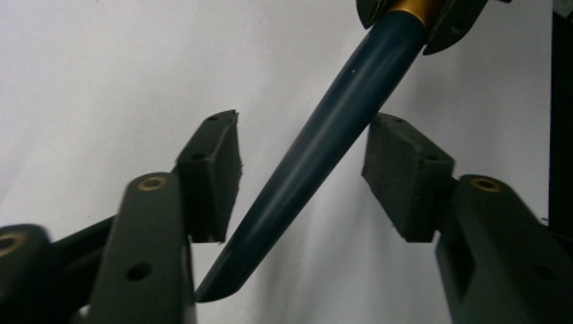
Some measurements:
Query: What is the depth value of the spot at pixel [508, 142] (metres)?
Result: around 0.15 metres
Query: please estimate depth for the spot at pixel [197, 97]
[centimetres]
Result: around 17 centimetres
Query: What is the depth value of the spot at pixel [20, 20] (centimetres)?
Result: around 19 centimetres
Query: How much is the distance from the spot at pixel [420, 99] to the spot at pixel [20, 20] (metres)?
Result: around 0.26 metres
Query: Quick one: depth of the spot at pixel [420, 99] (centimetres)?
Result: around 16 centimetres
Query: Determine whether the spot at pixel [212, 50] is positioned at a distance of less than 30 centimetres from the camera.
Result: yes
